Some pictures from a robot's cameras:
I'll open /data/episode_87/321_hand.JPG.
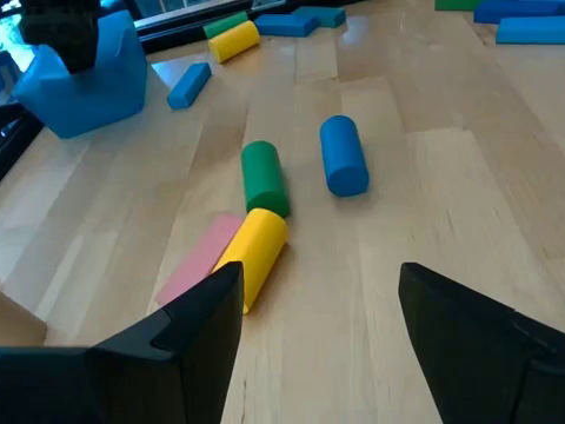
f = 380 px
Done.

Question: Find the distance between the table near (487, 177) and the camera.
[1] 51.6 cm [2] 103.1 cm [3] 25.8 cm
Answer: [3] 25.8 cm

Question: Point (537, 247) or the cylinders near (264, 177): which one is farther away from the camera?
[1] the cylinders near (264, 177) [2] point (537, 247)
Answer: [1] the cylinders near (264, 177)

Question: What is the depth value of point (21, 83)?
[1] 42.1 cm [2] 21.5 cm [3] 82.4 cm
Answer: [1] 42.1 cm

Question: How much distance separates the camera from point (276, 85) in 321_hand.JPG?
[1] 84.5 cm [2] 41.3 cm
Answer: [2] 41.3 cm

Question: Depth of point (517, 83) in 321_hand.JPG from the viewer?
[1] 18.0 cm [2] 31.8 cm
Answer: [2] 31.8 cm

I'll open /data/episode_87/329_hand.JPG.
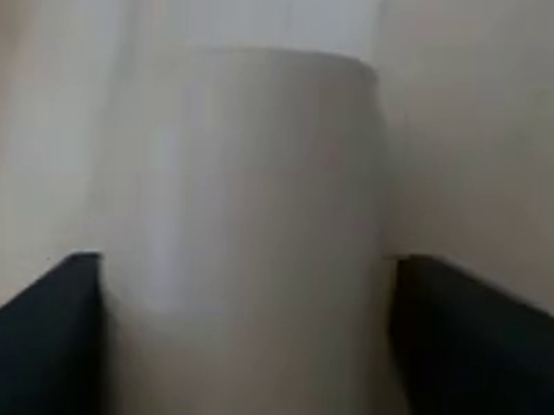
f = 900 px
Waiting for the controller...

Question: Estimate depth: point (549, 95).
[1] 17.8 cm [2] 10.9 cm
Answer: [2] 10.9 cm

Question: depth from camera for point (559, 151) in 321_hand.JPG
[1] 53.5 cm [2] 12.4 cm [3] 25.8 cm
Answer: [3] 25.8 cm

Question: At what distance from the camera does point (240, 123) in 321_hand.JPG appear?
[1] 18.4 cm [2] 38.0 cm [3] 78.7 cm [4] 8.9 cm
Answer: [2] 38.0 cm

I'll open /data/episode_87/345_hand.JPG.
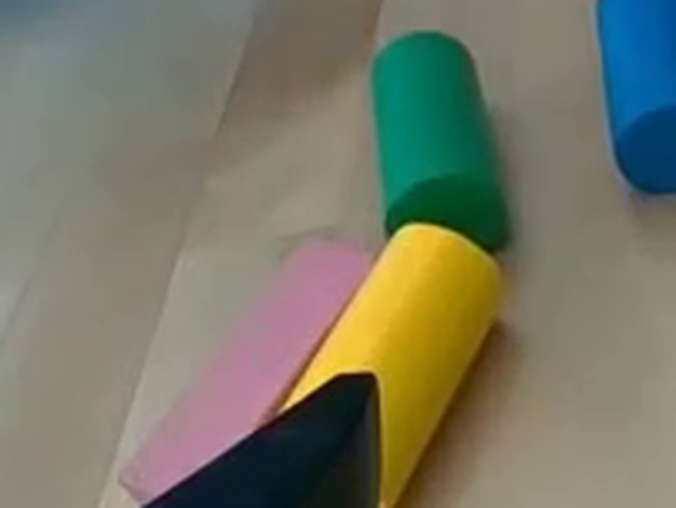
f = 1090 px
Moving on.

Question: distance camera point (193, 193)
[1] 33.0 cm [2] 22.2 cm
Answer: [1] 33.0 cm

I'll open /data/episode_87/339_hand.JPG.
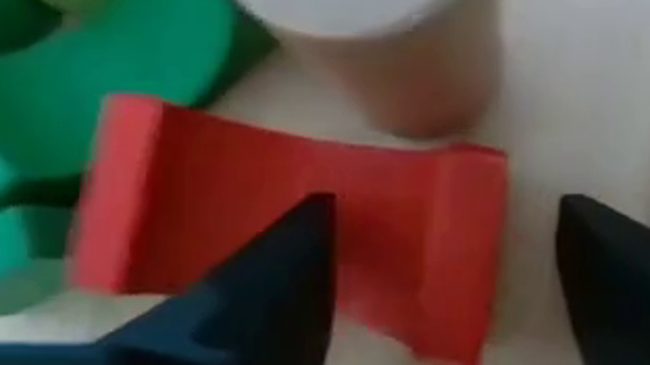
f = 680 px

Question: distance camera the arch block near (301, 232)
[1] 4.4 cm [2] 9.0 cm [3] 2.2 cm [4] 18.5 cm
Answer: [2] 9.0 cm

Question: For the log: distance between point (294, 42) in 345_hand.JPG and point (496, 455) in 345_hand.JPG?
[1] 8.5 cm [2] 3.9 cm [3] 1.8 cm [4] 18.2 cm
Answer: [4] 18.2 cm

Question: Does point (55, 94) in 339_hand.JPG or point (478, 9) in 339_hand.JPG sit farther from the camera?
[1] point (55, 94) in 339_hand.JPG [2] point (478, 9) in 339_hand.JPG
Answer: [1] point (55, 94) in 339_hand.JPG

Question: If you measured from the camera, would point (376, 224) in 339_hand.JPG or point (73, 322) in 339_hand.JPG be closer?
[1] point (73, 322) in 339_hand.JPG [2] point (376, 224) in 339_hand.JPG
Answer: [2] point (376, 224) in 339_hand.JPG

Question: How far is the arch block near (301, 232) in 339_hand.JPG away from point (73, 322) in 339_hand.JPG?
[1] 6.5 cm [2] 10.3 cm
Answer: [1] 6.5 cm

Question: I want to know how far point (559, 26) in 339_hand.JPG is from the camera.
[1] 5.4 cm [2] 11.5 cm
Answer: [2] 11.5 cm

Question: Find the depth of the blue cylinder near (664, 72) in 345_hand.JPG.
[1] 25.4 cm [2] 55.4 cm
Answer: [1] 25.4 cm

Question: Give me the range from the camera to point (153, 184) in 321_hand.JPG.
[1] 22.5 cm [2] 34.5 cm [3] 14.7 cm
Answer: [2] 34.5 cm

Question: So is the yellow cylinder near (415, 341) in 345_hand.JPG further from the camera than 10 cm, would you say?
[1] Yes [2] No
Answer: [1] Yes

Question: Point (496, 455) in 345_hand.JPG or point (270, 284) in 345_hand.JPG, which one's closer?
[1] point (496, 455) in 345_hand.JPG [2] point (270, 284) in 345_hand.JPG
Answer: [1] point (496, 455) in 345_hand.JPG

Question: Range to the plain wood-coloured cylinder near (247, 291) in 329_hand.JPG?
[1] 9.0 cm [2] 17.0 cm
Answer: [1] 9.0 cm

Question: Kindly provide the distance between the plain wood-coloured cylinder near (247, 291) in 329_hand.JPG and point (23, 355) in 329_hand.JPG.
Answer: 2.4 cm

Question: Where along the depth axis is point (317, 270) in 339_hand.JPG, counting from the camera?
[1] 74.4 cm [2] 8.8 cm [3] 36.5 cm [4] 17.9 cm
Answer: [2] 8.8 cm

